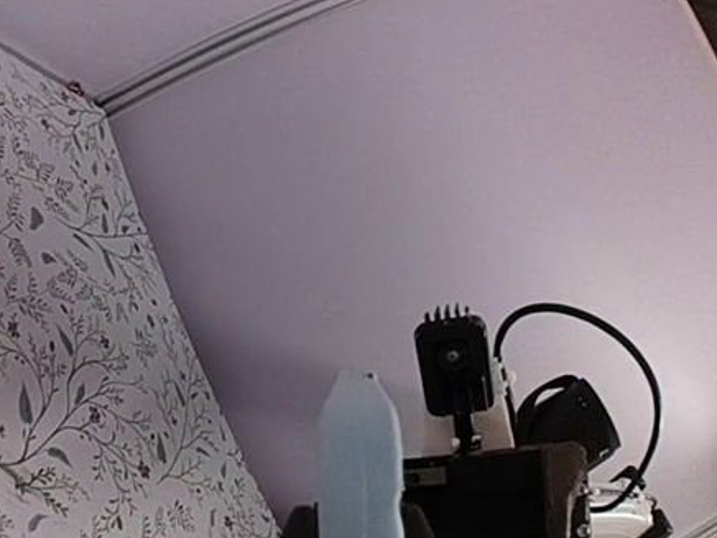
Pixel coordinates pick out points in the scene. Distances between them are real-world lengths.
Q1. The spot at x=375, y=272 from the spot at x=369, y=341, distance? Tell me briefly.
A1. Around 9.6 centimetres.

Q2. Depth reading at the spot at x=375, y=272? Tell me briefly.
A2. 77.4 centimetres or so.

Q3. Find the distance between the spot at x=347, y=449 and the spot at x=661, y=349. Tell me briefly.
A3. My estimate is 84.5 centimetres.

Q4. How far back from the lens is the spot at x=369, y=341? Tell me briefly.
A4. The depth is 77.3 centimetres.

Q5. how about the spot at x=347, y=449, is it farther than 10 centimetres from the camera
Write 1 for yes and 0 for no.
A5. 0

